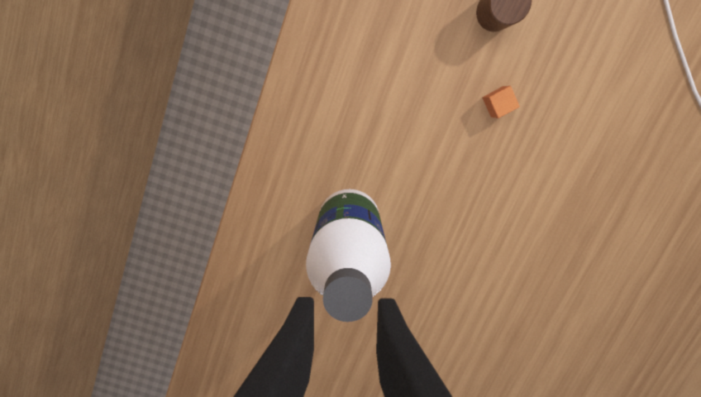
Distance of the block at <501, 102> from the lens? 358 millimeters.
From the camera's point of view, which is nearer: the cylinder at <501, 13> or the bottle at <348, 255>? The bottle.
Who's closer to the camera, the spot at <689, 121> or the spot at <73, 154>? The spot at <689, 121>.
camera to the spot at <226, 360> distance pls 445 millimeters.
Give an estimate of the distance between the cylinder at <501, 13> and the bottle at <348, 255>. 231 millimeters.
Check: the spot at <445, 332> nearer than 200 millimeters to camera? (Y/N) N.
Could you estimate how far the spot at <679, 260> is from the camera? 416 millimeters.
